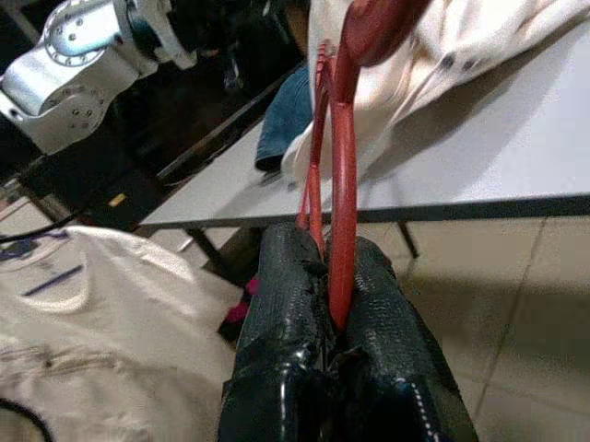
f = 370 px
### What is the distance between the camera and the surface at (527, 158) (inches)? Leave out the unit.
9.5

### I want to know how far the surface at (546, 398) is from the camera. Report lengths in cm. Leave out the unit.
80.5

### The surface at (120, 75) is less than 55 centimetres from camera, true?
Yes

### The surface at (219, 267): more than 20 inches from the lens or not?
Yes

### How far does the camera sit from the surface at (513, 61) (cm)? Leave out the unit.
35.0

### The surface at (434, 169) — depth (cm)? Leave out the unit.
28.6

